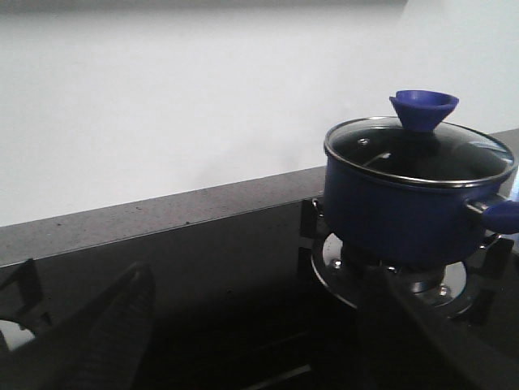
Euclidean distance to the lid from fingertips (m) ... 0.291
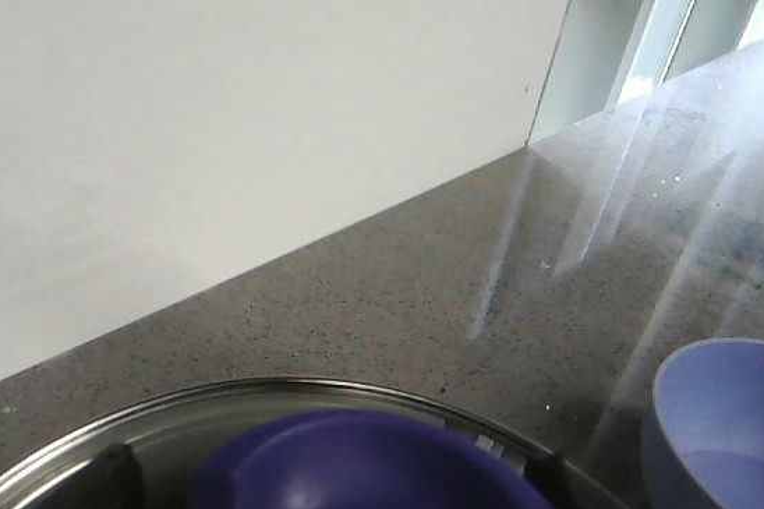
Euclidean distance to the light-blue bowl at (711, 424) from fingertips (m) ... 0.325
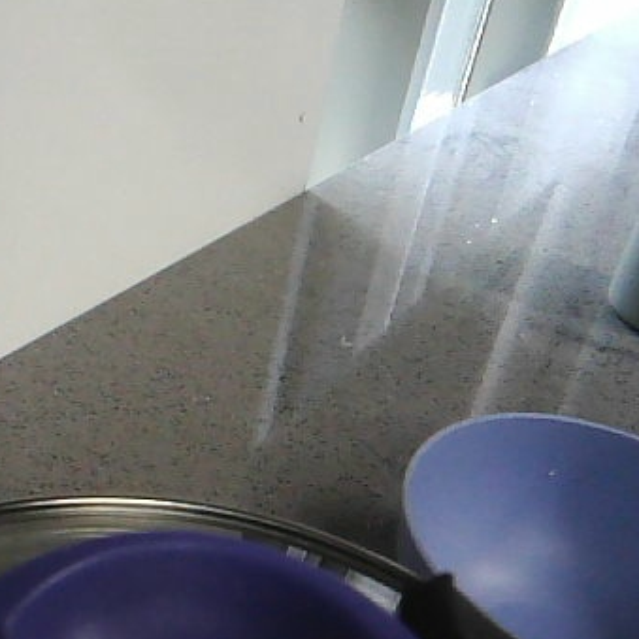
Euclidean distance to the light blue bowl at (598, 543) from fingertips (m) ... 0.325
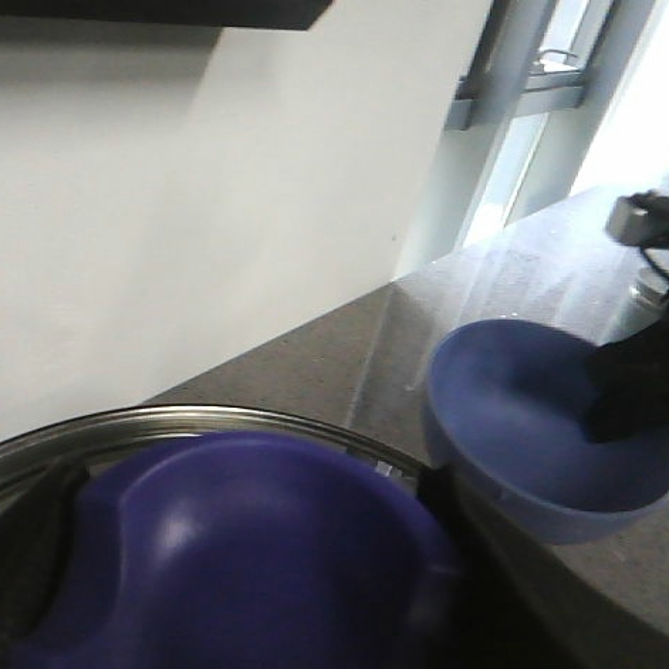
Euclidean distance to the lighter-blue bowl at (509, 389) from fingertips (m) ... 0.374
